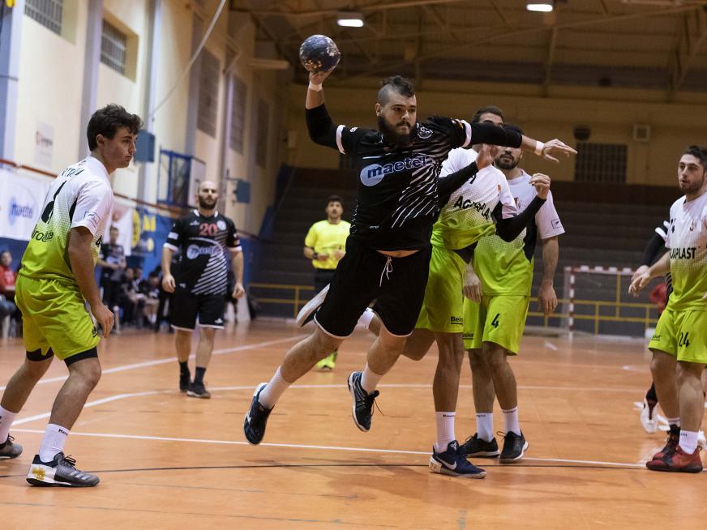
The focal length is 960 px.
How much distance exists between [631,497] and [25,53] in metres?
14.1

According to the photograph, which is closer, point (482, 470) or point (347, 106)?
point (482, 470)

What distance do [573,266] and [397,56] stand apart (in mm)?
10174

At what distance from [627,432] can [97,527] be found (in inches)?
192

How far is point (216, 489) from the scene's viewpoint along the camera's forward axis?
473 centimetres

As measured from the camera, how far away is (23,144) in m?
16.4

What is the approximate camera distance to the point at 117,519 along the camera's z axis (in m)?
4.04

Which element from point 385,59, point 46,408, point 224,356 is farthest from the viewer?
point 385,59

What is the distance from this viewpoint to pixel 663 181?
118ft

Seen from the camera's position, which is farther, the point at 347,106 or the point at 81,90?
the point at 347,106

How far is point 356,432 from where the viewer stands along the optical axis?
22.6 ft

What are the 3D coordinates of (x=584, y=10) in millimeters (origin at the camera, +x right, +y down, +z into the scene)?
(7572, -8341, 31303)

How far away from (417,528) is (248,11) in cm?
2437

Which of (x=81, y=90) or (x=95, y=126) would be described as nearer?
(x=95, y=126)

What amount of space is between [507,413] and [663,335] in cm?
120

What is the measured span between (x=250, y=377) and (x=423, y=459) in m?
5.20

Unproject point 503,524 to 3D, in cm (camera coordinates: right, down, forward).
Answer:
(66, 115, 424)

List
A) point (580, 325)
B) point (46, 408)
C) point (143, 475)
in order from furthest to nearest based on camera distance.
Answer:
point (580, 325), point (46, 408), point (143, 475)

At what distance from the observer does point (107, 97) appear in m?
19.8

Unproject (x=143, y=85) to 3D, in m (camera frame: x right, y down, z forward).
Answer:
(-4.67, -4.01, 21.46)

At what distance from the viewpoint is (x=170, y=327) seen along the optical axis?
66.4 ft

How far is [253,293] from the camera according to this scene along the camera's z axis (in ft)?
107

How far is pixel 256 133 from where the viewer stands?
31.7 meters
